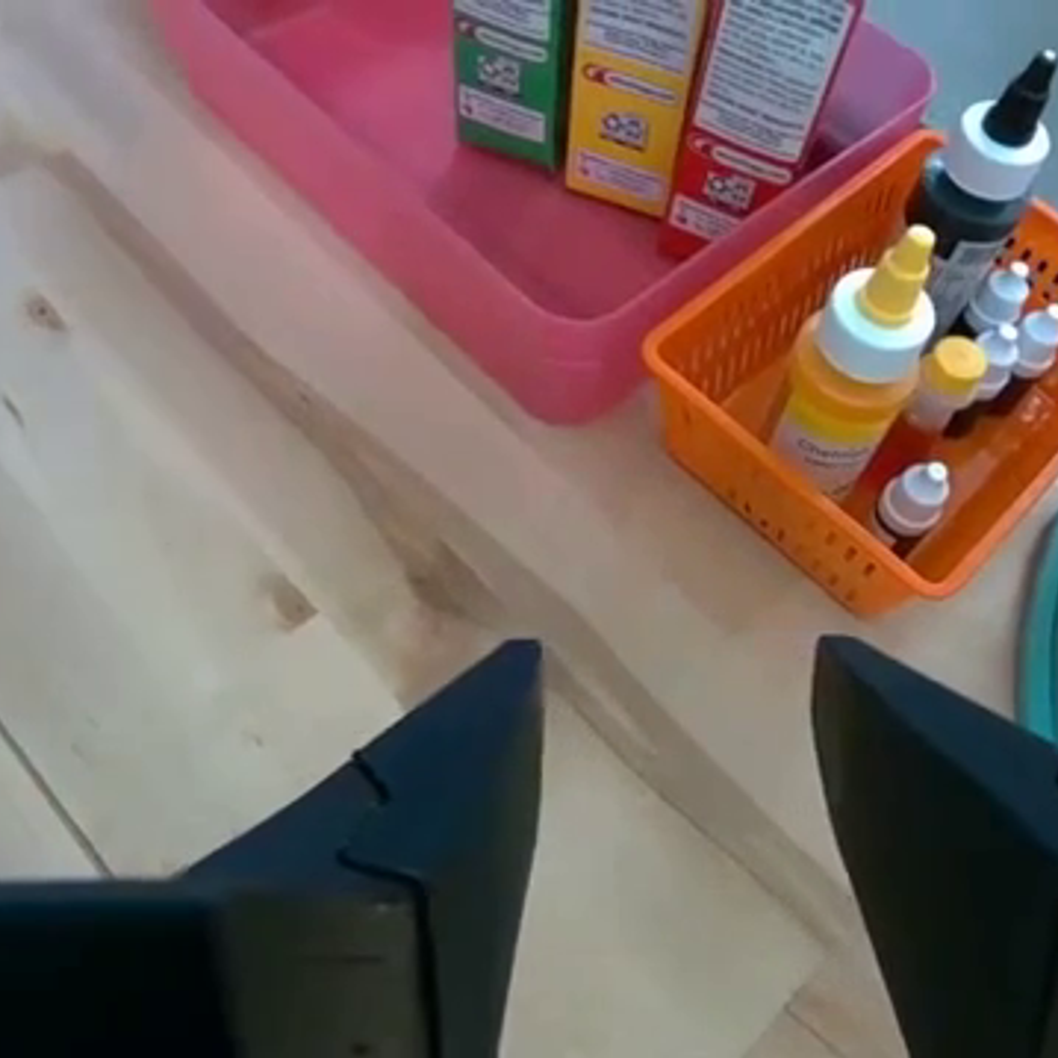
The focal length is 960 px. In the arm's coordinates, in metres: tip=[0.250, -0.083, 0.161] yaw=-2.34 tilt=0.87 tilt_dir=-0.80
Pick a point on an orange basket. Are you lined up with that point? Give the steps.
Orange basket: at (720, 343)
Spot straight below the gripper: (619, 906)
Offset right in the picture ≈ 0.030 m
Offset up in the picture ≈ 0.167 m
Picture right, in the arm's axes = (cos(yaw), sin(yaw)) = (cos(-2.34), sin(-2.34)) = (-0.696, -0.718)
Picture up, in the arm's axes = (-sin(yaw), cos(yaw)) = (0.718, -0.696)
Move = offset right × picture right + offset up × picture up = 0.030 × (-0.696, -0.718) + 0.167 × (0.718, -0.696) = (0.099, -0.138) m
New position = tip + move = (0.250, -0.083) + (0.099, -0.138) = (0.349, -0.221) m
Length of the move = √(0.099² + (-0.138)²) = 0.170 m
Lined up (within 0.02 m)? 0.170 ≥ 0.02, so no
